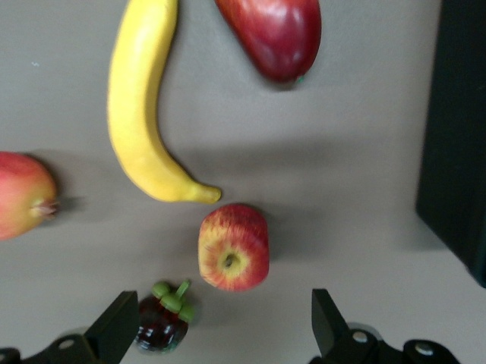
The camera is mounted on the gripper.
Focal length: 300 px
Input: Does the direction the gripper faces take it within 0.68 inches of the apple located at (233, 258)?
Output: yes
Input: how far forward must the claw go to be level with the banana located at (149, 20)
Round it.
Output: approximately 7 centimetres
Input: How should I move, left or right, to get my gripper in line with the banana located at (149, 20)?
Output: left
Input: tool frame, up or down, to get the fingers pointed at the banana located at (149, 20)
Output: up
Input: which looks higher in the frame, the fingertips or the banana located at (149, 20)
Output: the banana located at (149, 20)
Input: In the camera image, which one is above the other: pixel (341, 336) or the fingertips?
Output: the fingertips
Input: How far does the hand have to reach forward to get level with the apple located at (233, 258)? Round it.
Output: approximately 8 centimetres
